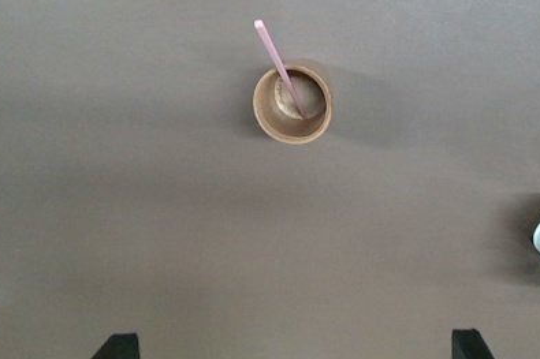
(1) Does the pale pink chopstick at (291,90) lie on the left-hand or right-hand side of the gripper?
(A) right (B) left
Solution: B
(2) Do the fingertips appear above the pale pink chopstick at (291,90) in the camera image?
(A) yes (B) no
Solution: B
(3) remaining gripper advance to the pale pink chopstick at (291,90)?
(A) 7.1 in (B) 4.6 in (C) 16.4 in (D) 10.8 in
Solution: C
